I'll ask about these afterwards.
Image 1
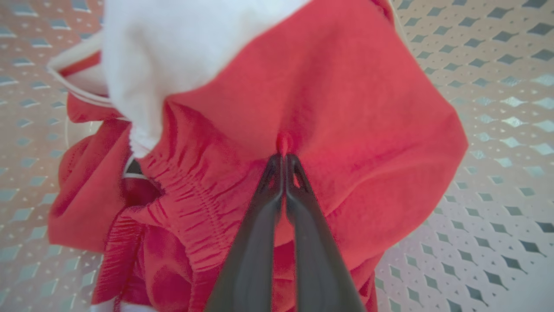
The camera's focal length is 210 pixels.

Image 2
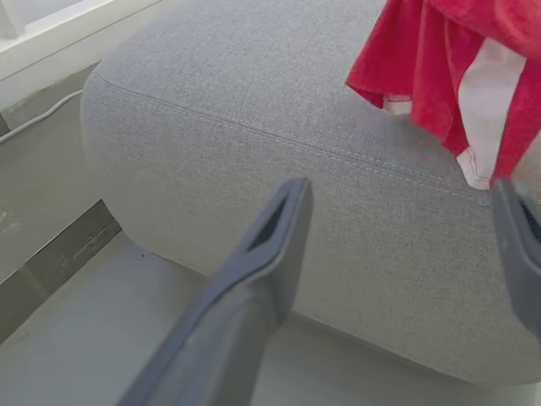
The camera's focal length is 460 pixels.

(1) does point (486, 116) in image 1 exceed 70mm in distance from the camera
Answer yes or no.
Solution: Yes.
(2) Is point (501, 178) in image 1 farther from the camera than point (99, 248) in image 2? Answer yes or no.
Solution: No.
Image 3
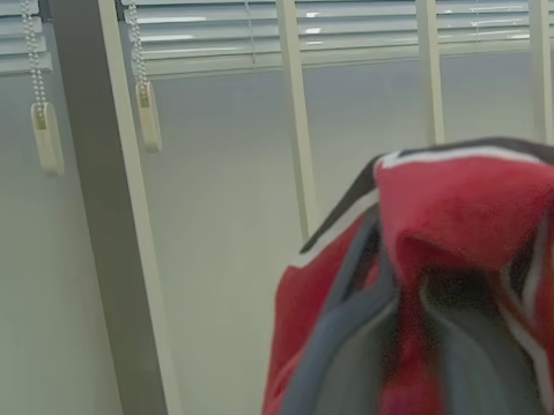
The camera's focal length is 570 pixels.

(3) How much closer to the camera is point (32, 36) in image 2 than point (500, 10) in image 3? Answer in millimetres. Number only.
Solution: 125
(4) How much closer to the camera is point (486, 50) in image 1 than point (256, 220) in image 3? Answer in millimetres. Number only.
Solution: 777
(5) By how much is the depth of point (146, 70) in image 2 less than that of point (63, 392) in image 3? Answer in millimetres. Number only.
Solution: 415
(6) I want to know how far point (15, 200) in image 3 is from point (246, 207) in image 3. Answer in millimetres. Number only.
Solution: 296
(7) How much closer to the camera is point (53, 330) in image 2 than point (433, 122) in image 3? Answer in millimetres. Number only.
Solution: 100
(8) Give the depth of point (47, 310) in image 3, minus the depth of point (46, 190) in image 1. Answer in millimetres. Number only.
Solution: 733
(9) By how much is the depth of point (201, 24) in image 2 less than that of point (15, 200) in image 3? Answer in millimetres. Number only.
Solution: 316
